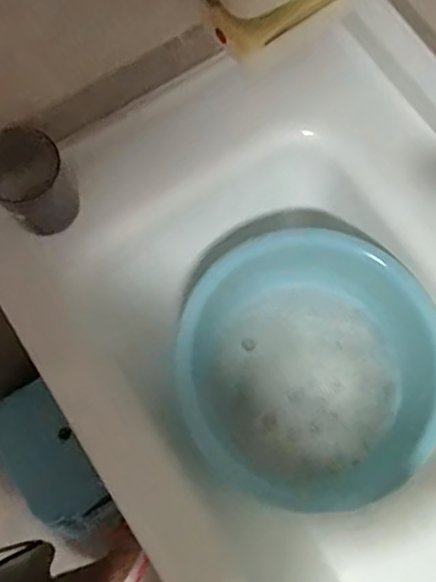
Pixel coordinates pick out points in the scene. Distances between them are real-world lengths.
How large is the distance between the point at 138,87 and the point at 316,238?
24.4cm

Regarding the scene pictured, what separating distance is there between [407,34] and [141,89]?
274mm

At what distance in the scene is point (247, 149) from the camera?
681 mm

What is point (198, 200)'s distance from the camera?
2.265 feet

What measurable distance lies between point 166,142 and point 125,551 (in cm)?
86.7

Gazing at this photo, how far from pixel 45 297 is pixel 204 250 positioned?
0.179 meters

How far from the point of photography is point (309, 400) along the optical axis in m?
0.689

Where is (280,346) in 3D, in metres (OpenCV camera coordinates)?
(0.071, 0.062, 0.699)

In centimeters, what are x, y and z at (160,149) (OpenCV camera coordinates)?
(-6.0, -15.2, 68.6)

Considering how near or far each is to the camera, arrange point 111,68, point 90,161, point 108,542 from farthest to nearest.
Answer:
point 108,542 → point 90,161 → point 111,68

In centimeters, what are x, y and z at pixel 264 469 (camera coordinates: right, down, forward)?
(5.1, 18.9, 66.2)

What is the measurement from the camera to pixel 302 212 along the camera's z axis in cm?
73.3

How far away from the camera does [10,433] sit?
1.052 m

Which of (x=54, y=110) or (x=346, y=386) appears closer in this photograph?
(x=54, y=110)

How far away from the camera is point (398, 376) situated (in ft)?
2.319

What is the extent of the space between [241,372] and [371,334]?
0.528 feet

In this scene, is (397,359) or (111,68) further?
(397,359)

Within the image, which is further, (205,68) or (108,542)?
(108,542)

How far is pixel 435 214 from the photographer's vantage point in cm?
68.2

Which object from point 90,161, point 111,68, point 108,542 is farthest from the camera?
point 108,542

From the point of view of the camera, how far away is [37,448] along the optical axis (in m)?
1.053

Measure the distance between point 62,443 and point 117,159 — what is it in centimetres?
56.0

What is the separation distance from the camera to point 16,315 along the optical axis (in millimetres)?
667
